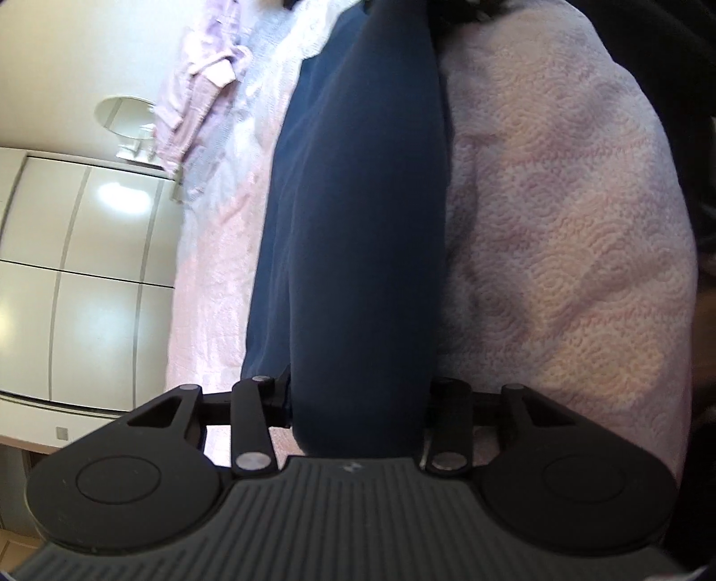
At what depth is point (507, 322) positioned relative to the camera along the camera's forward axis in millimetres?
109

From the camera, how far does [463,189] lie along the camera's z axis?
131 mm

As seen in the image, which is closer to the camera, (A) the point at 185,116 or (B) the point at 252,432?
(B) the point at 252,432

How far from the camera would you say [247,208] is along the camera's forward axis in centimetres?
50.7

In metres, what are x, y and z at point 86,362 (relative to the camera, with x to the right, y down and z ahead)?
(-1.713, 0.511, 1.616)

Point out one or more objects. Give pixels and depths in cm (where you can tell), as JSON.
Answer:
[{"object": "navy blue garment", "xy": [358, 214], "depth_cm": 9.7}, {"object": "lilac garment", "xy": [196, 93], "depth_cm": 79.7}, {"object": "pink bedspread", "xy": [559, 233], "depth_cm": 9.4}, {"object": "round mirror", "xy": [125, 119]}]

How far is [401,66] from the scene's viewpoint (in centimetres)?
10.0

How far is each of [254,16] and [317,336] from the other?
3.298 feet

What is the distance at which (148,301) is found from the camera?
192.8 cm

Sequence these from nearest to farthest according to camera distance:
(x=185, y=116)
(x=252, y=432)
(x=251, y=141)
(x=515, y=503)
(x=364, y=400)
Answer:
(x=515, y=503) < (x=252, y=432) < (x=364, y=400) < (x=251, y=141) < (x=185, y=116)

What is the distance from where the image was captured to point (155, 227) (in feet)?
6.608

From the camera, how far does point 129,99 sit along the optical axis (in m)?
1.357

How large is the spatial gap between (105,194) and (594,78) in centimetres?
255.7

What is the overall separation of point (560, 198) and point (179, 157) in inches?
54.77

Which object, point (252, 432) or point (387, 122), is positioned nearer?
point (252, 432)

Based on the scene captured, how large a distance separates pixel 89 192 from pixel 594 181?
102.15 inches

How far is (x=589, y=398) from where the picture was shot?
0.080 metres

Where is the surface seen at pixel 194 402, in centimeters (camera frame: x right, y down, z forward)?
(-4.3, 3.3, 8.1)
